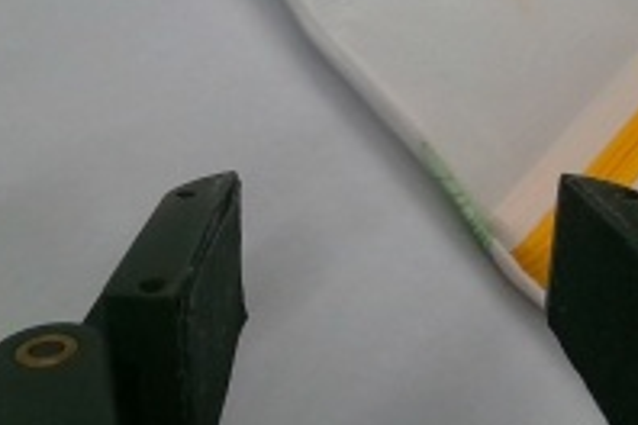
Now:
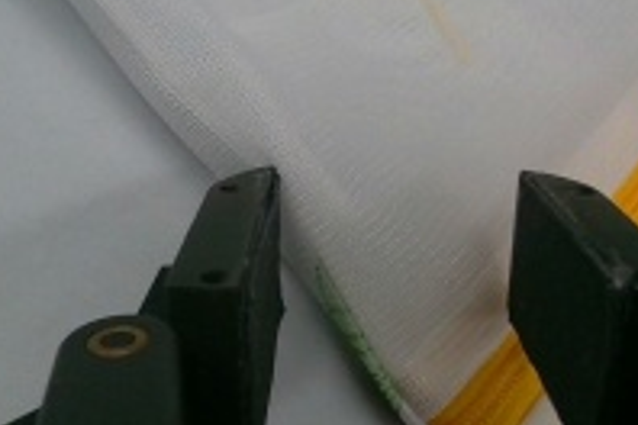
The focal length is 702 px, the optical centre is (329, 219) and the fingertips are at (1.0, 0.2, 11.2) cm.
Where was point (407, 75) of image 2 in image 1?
[482, 22]
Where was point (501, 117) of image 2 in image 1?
[552, 55]
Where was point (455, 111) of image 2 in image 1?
[518, 49]
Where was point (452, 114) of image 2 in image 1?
[516, 51]
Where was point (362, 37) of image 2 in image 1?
out of view
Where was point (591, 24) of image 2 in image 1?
out of view
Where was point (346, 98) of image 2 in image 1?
[438, 37]
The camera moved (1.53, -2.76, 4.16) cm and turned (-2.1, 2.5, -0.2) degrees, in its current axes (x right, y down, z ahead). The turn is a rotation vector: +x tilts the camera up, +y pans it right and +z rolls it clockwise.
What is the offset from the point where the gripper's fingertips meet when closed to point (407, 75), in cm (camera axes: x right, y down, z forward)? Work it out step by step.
In image 1: (482, 22)
Lens distortion: small
Without the rotation = (482, 22) rotated by (2.1, -2.5, 0.2) degrees = (452, -4)
Disparity in y = -4 - 75 = -79 px
Pixels from centre = -4 - 219 = -223 px
Depth = (focal length * move down - pixels from centre * move ahead) / disparity = (702 * (-2.76) - (-223) * 4.16) / (-79) = (-1937.52 - (-927.68)) / (-79) = -1009.84 / (-79) = 12.8 cm
Right of the camera = (x - centre x) * depth / focal length = (407 - 329) * 12.8 / 702 = 1.4 cm
Down from the camera = (y - centre y) * depth / focal length = (75 - 219) * 12.8 / 702 = -2.6 cm
From the fingertips = (right, down, depth) - fingertips = (1.4, -2.6, 12.8) - (1.0, 0.2, 11.2) = (0.4, -2.8, 1.6) cm
If I closed now, would that point be between the fingertips? no
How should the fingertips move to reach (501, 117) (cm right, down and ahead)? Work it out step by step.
In image 1: (552, 55)
Lens distortion: small
Without the rotation = (552, 55) rotated by (2.1, -2.5, 0.2) degrees = (521, 31)
Disparity in y = 31 - 117 = -86 px
Pixels from centre = 31 - 219 = -188 px
Depth = (focal length * move down - pixels from centre * move ahead) / disparity = (702 * (-2.76) - (-188) * 4.16) / (-86) = (-1937.52 - (-782.08)) / (-86) = -1155.44 / (-86) = 13.4 cm
Right of the camera = (x - centre x) * depth / focal length = (501 - 329) * 13.4 / 702 = 3.3 cm
Down from the camera = (y - centre y) * depth / focal length = (117 - 219) * 13.4 / 702 = -1.9 cm
From the fingertips = (right, down, depth) - fingertips = (3.3, -1.9, 13.4) - (1.0, 0.2, 11.2) = (2.3, -2.1, 2.2) cm
If I closed now, would that point be between the fingertips? no
